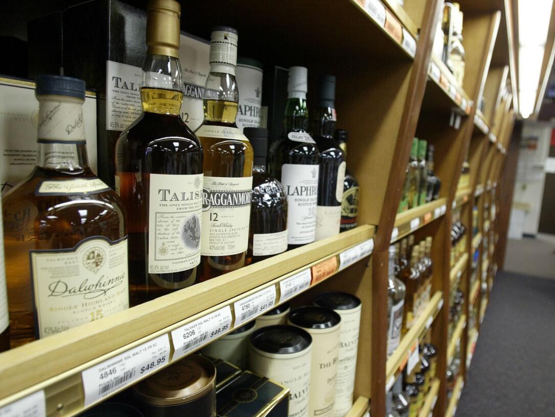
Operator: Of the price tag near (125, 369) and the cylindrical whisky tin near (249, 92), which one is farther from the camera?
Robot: The cylindrical whisky tin, by depth.
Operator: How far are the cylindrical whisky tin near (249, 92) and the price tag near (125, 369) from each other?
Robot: Roughly 40.3 cm in a straight line.
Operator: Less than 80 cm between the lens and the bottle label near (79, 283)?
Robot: yes
